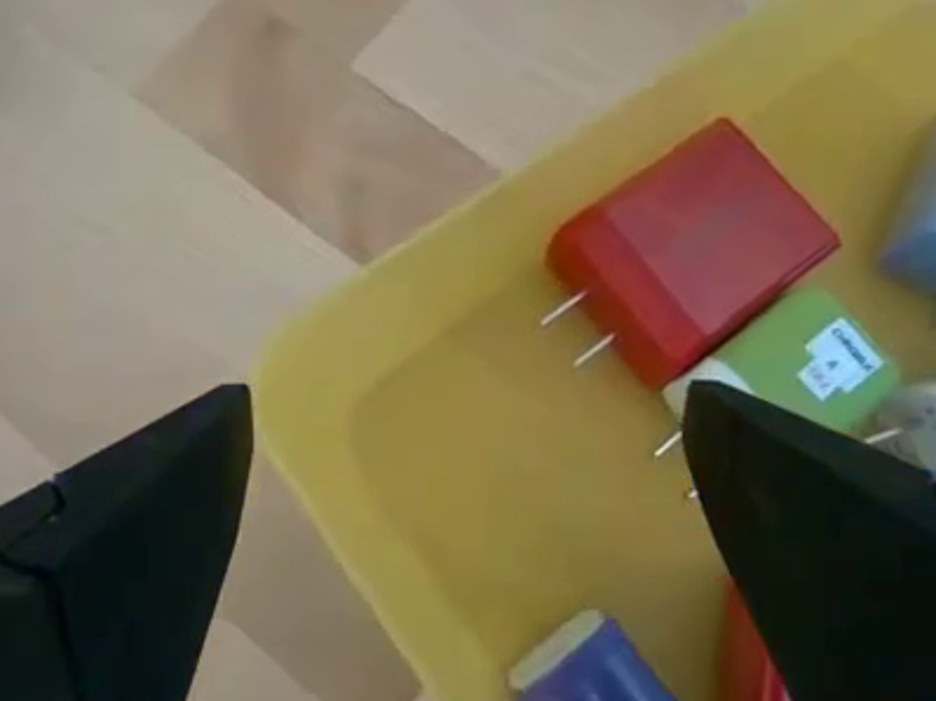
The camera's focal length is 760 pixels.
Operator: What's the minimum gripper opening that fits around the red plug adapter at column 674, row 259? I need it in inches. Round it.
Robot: approximately 2 in
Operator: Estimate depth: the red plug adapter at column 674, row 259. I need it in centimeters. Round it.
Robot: approximately 18 cm
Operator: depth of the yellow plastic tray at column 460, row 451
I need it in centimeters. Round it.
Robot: approximately 20 cm
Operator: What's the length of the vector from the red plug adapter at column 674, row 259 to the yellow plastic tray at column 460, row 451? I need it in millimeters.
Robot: approximately 73 mm
